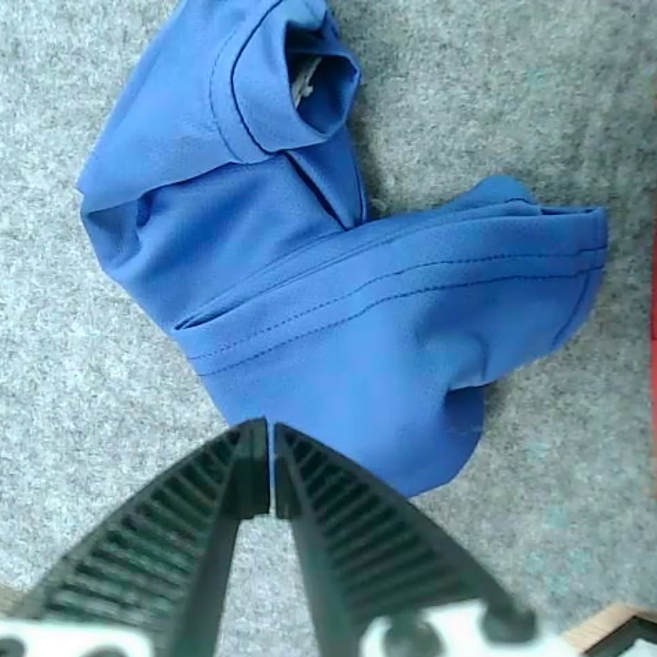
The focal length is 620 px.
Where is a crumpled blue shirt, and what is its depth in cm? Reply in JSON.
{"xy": [386, 345], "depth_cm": 17.9}
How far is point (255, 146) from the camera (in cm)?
18.2
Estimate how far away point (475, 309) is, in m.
0.179
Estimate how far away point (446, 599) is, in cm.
8.1
